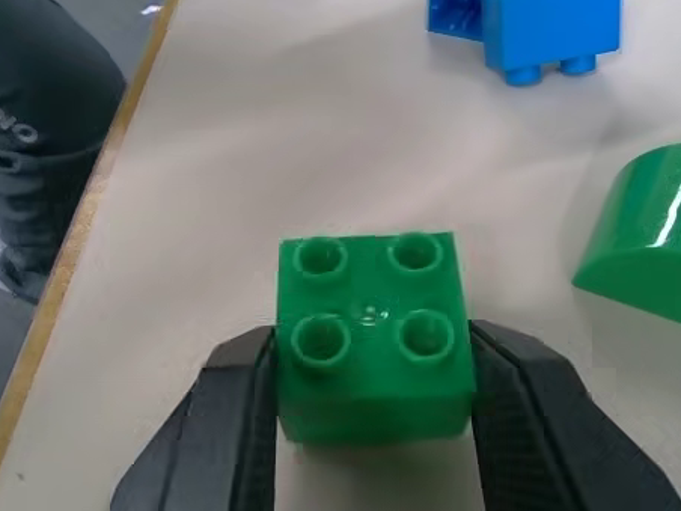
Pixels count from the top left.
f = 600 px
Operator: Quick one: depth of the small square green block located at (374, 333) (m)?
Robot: about 0.090 meters
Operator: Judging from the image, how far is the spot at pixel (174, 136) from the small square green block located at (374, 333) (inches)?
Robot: about 3.8 inches
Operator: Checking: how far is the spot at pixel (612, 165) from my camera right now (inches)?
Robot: about 5.5 inches
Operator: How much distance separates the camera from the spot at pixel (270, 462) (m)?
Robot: about 0.079 meters
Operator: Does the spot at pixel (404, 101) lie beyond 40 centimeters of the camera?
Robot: no
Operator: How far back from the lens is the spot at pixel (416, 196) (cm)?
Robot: about 14.1 centimeters
